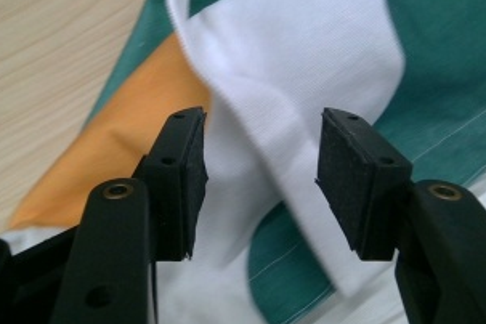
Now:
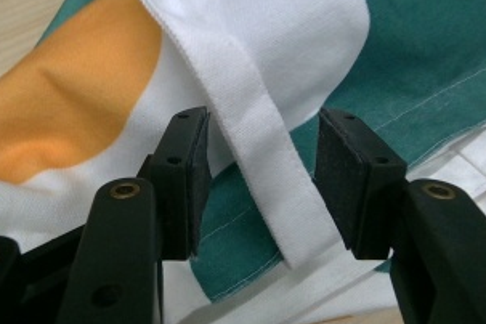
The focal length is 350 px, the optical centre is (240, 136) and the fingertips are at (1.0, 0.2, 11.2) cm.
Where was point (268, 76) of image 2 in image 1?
[311, 123]
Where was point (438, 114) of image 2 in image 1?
[481, 137]
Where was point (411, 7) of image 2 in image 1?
[445, 38]
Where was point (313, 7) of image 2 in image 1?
[348, 55]
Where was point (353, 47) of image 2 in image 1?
[389, 85]
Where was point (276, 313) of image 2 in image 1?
out of view
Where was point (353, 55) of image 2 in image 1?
[390, 92]
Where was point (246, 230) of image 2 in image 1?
[298, 263]
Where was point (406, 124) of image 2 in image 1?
[448, 149]
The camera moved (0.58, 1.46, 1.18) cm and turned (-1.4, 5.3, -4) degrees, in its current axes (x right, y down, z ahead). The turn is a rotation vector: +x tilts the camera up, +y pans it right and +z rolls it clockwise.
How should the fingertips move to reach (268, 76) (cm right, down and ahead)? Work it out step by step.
In image 1: (311, 123)
Lens distortion: small
With the camera's turn undone = (311, 123) rotated by (1.4, -5.3, 4) degrees = (279, 118)
Shift in y = 118 − 76 = 42 px
Pixels from centre = 118 − 136 = -18 px
Depth = (focal length × move down − pixels from centre × move ahead) / shift = (350 × 1.46 − (-18) × 1.18) / 42 = (511 − (-21.24)) / 42 = 532.24 / 42 = 12.7 cm
Right of the camera = (x − centre x) × depth / focal length = (268 − 240) × 12.7 / 350 = 1.0 cm
Down from the camera = (y − centre y) × depth / focal length = (76 − 136) × 12.7 / 350 = -2.2 cm
Offset = (right, down, depth) − fingertips = (1.0, -2.2, 12.7) − (1.0, 0.2, 11.2) = (0.0, -2.4, 1.5) cm
Between the fingers? no
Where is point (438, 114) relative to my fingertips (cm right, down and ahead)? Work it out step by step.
In image 1: (481, 137)
Lens distortion: small
With the camera's turn undone = (481, 137) rotated by (1.4, -5.3, 4) degrees = (436, 143)
Shift in y = 143 − 114 = 29 px
Pixels from centre = 143 − 136 = 7 px
Depth = (focal length × move down − pixels from centre × move ahead) / shift = (350 × 1.46 − 7 × 1.18) / 29 = (511 − 8.26) / 29 = 502.74 / 29 = 17.3 cm
Right of the camera = (x − centre x) × depth / focal length = (438 − 240) × 17.3 / 350 = 9.8 cm
Down from the camera = (y − centre y) × depth / focal length = (114 − 136) × 17.3 / 350 = -1.1 cm
Offset = (right, down, depth) − fingertips = (9.8, -1.1, 17.3) − (1.0, 0.2, 11.2) = (8.8, -1.3, 6.1) cm
Between the fingers? no
